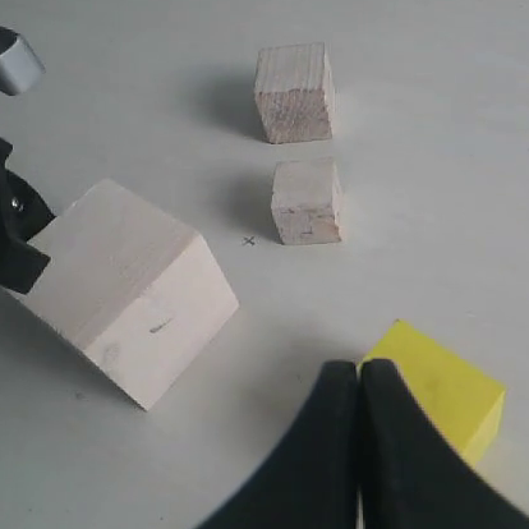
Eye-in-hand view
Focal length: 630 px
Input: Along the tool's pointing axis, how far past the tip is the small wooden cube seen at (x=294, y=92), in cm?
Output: About 33.5 centimeters.
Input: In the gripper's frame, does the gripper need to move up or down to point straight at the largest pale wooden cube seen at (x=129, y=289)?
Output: Down.
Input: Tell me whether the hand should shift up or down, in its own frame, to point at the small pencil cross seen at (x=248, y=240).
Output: Down.
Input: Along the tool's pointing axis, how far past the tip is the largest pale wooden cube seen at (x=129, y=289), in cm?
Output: About 18.4 centimeters.
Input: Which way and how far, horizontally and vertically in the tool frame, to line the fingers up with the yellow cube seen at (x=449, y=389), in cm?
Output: Right by 4.4 centimeters / down by 9.0 centimeters.
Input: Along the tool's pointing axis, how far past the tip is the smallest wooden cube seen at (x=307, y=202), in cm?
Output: About 26.8 centimeters.
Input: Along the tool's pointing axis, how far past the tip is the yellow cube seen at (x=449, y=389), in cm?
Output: About 13.8 centimeters.
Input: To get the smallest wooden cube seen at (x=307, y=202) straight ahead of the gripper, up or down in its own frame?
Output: Down.
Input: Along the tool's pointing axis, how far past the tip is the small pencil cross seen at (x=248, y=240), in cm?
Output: About 29.4 centimeters.
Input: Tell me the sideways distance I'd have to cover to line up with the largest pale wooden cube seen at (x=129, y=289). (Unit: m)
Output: Left by 0.108 meters.
